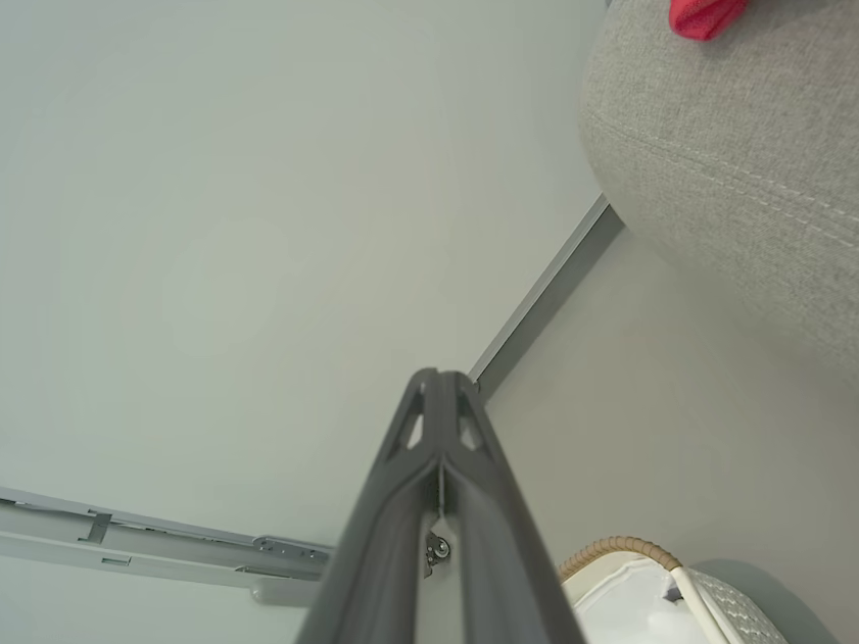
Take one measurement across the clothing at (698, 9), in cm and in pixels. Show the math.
Physical span: about 3.0 cm
Opposite edges: (669, 9), (744, 9)
Span in pixels = 744 - 669 = 75 px
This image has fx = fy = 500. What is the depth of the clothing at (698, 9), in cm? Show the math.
Distance from the camera = focal length * physical span / span in pixels = 500 * 3.0 / 75 = 20.0 cm
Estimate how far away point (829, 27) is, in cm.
16.7
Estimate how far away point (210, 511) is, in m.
0.828
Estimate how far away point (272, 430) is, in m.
0.763
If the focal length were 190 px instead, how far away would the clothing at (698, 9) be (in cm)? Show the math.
Distance from the camera = focal length * physical span / span in pixels = 190 * 3.0 / 75 = 7.6 cm
